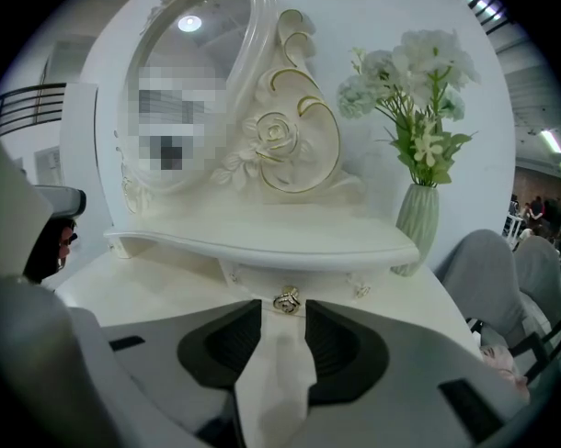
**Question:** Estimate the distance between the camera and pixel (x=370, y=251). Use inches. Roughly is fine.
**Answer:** Approx. 3 inches

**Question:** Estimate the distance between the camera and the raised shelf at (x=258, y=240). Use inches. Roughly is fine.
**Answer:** Approx. 4 inches

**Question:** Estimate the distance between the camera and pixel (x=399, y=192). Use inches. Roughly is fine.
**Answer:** Approx. 6 inches

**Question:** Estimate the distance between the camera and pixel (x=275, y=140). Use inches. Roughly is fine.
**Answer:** Approx. 6 inches

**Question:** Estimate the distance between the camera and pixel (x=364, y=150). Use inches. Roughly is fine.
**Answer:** Approx. 6 inches

